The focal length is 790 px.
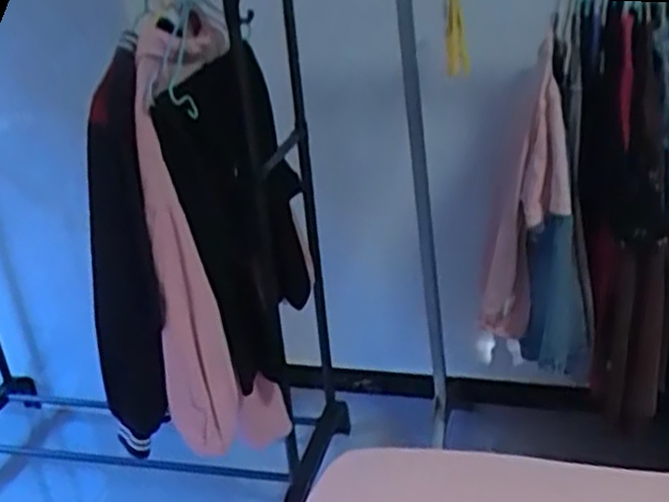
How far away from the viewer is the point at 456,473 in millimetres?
1107

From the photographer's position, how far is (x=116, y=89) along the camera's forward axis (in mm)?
1222

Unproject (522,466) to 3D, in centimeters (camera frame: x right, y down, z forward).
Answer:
(26.4, 30.2, 110.0)

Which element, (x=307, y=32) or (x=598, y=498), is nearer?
(x=598, y=498)

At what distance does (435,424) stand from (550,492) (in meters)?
0.879

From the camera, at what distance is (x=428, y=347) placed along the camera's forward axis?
191.0 cm

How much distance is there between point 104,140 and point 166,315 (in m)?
0.293

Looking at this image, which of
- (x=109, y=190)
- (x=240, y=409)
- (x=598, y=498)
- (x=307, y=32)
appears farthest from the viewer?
(x=307, y=32)

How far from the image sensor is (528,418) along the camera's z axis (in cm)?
212.5

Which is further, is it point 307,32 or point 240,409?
point 307,32

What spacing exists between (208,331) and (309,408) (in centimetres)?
89.8

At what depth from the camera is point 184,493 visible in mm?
1899

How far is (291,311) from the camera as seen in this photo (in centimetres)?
177.7

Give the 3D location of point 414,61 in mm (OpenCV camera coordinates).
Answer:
(157, -371, 1542)

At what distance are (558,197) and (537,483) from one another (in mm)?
515

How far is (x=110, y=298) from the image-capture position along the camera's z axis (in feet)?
4.228

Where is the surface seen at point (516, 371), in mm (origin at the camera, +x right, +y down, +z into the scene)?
(473, 311, 2030)

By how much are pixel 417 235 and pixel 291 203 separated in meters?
0.287

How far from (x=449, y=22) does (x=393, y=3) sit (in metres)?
0.155

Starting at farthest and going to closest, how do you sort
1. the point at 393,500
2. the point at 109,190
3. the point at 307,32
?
the point at 307,32
the point at 109,190
the point at 393,500

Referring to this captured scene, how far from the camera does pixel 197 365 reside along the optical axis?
1.325 metres

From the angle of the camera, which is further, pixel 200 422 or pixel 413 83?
pixel 413 83

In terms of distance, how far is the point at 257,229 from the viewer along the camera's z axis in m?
1.408
